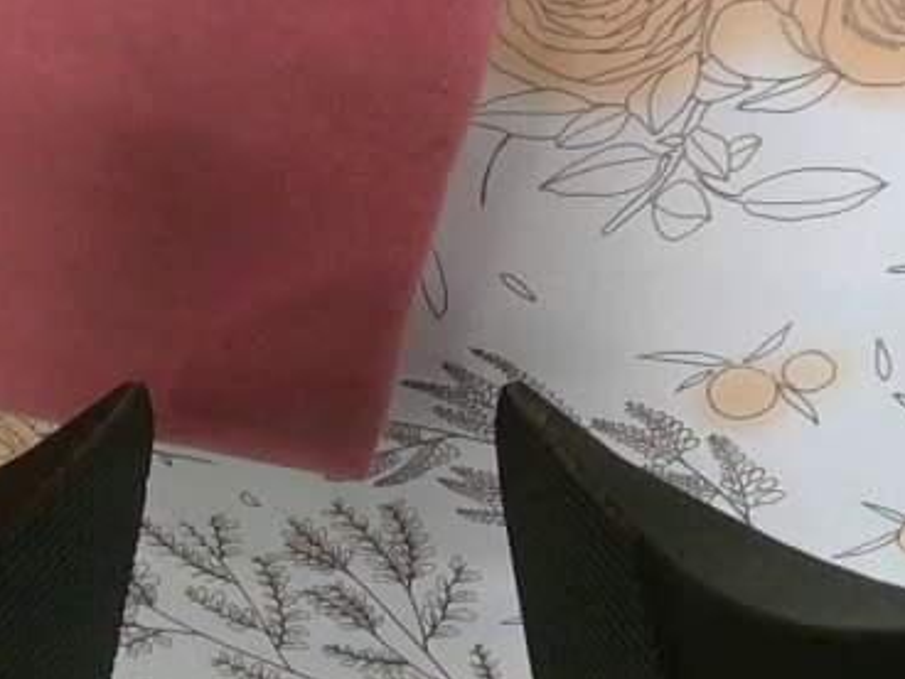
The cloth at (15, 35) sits 0.070 meters from the gripper's fingertips.
